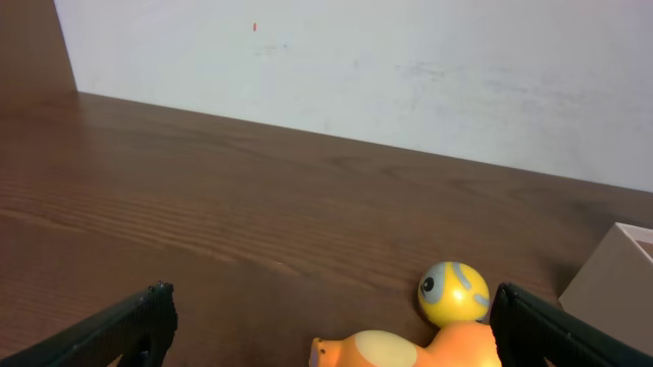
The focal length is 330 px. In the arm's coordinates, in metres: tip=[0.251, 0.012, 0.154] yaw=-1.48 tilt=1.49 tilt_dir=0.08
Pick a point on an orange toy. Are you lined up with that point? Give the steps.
Orange toy: pixel (461, 348)
Where the gripper would land if lowered straight down: below the image
Offset right in the image ≈ 0.104 m
Offset up in the image ≈ 0.064 m
Image right, in the arm's axes = (cos(yaw), sin(yaw)) = (cos(-1.48), sin(-1.48)) = (0.091, -0.996)
Image up, in the arm's axes = (-sin(yaw), cos(yaw)) = (0.996, 0.091)
Move = offset right · image right + offset up · image up = 0.104 · (0.091, -0.996) + 0.064 · (0.996, 0.091) = (0.073, -0.098) m
Goal = tip + move = (0.251, 0.012) + (0.073, -0.098) = (0.324, -0.086) m
Distance to move = √(0.073² + (-0.098)²) = 0.122 m
Lined up (within 0.02 m)? 0.122 ≥ 0.02, so no
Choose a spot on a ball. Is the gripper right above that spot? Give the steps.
Ball: pixel (452, 290)
Where the gripper would land if lowered straight down: below the image
Offset right in the image ≈ 0.118 m
Offset up in the image ≈ 0.119 m
Image right, in the arm's axes = (cos(yaw), sin(yaw)) = (cos(-1.48), sin(-1.48)) = (0.091, -0.996)
Image up, in the arm's axes = (-sin(yaw), cos(yaw)) = (0.996, 0.091)
Move = offset right · image right + offset up · image up = 0.118 · (0.091, -0.996) + 0.119 · (0.996, 0.091) = (0.129, -0.107) m
Goal = tip + move = (0.251, 0.012) + (0.129, -0.107) = (0.380, -0.095) m
Distance to move = √(0.129² + (-0.107)²) = 0.168 m
Lined up (within 0.02 m)? 0.168 ≥ 0.02, so no
